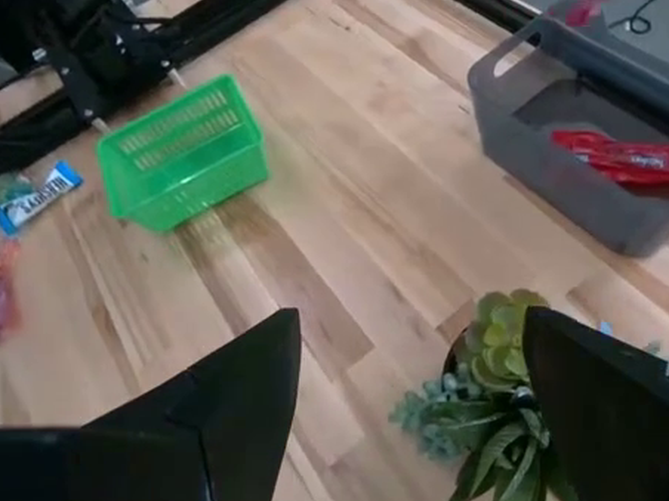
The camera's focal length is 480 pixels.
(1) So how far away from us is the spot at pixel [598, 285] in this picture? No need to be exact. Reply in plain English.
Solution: 346 millimeters.
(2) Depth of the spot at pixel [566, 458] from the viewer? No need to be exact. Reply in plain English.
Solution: Close to 85 millimeters.
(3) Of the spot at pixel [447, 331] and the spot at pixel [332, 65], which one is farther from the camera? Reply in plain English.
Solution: The spot at pixel [332, 65] is the more distant one.
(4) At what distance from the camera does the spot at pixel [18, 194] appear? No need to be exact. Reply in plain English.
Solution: The depth is 564 millimeters.
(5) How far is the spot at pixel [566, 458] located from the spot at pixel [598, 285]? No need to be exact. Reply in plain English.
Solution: Estimated: 305 millimeters.
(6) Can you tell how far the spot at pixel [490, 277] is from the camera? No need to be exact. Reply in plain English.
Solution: Somewhere near 374 millimeters.
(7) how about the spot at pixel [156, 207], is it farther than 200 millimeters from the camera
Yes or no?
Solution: yes
